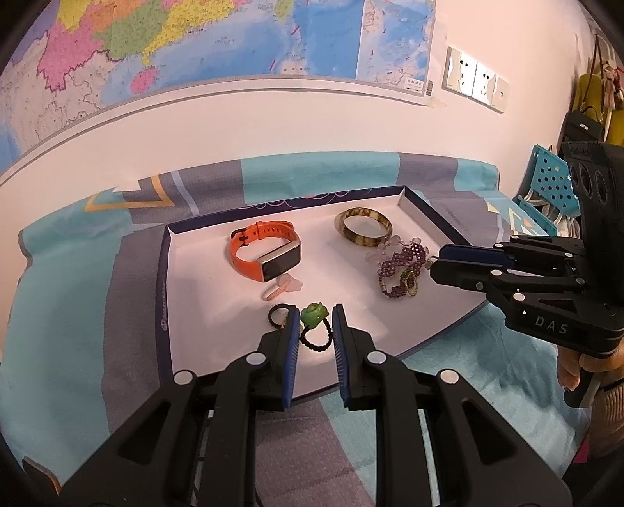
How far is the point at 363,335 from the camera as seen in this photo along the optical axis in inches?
3.73

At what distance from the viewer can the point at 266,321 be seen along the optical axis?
0.18m

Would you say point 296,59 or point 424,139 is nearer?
point 296,59

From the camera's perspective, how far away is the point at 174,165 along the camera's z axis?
263 millimetres

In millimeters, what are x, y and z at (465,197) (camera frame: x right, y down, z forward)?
(277, -98, 368)

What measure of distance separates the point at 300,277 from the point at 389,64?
326 mm

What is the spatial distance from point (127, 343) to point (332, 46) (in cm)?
39.3

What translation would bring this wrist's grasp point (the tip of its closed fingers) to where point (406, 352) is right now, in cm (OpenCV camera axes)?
(5.9, 3.0, 0.6)

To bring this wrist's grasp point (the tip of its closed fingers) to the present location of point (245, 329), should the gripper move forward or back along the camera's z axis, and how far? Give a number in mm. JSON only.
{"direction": "forward", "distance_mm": 40}

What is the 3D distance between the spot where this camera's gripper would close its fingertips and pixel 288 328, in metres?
0.03

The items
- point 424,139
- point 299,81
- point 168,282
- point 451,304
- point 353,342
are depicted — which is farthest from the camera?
point 424,139

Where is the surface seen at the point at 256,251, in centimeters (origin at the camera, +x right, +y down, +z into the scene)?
(-5.7, 0.0, 23.2)

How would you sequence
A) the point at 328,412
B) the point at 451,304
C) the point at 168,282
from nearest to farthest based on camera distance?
the point at 328,412, the point at 168,282, the point at 451,304

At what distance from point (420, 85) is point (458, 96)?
11.0 cm

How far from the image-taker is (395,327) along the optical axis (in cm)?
18.2

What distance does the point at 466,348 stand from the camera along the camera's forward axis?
16.8cm

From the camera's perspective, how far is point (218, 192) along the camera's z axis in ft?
0.96

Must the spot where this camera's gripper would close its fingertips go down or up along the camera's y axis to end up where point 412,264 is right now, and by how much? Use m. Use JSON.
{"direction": "up", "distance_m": 0.022}

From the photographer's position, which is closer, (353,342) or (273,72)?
(353,342)

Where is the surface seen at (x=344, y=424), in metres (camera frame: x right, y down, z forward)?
(0.020, 0.113, 0.126)

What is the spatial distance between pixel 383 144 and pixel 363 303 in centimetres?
28.0

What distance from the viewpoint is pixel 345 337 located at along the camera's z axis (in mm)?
92

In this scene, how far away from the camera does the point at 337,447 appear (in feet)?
0.38

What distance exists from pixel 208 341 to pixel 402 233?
0.776 feet

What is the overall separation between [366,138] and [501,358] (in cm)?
34.5

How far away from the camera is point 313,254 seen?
235mm

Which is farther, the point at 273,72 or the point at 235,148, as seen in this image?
the point at 235,148
